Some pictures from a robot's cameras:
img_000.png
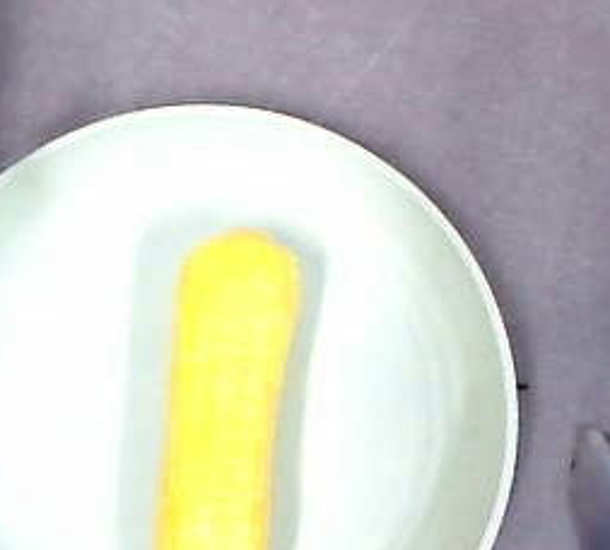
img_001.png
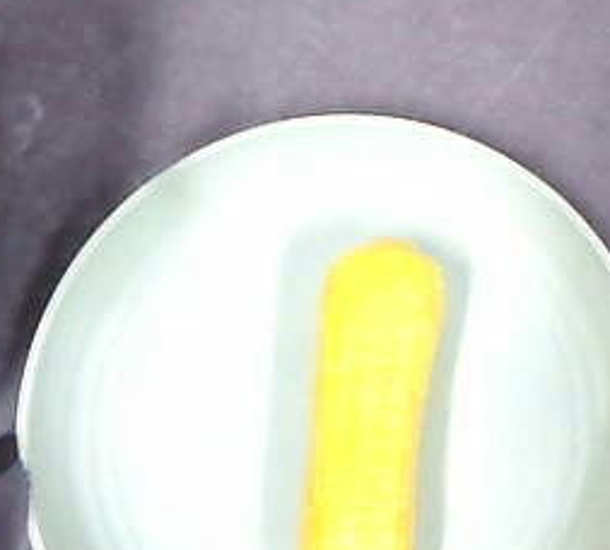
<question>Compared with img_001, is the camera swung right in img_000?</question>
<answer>yes</answer>
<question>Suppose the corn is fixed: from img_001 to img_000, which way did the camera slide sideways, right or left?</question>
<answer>right</answer>
